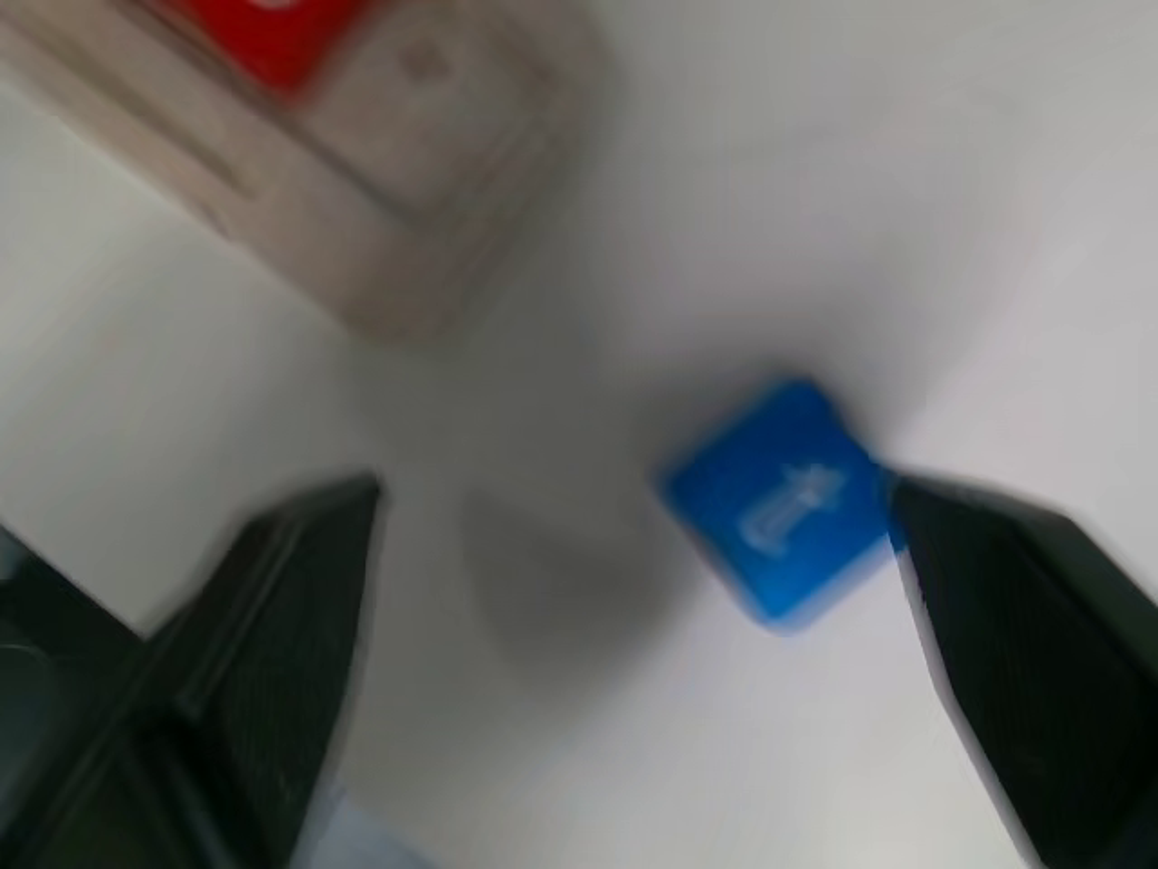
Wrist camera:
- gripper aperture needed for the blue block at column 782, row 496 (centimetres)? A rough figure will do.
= 3
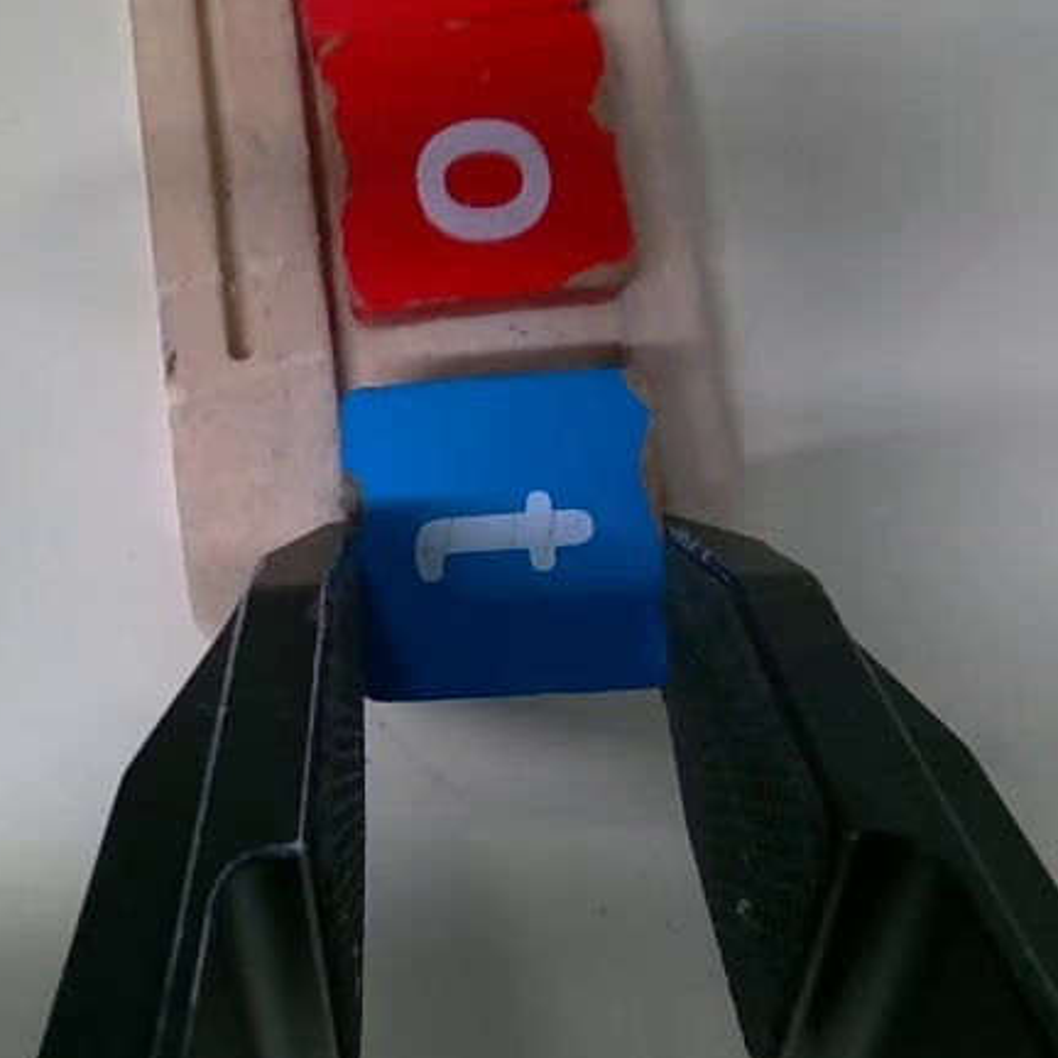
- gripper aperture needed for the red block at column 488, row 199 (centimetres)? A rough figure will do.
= 3
